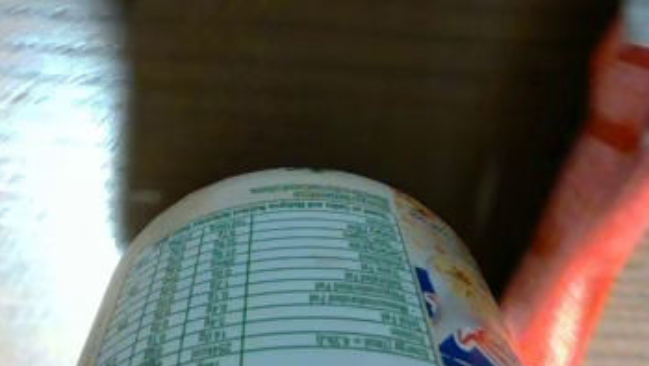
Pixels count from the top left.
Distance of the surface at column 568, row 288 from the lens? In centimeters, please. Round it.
11cm
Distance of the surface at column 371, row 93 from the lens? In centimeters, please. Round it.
10cm
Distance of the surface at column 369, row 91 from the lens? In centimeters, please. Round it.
10cm
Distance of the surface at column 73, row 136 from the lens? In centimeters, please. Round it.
10cm
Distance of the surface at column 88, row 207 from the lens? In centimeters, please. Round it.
10cm
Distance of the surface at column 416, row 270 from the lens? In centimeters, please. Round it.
8cm
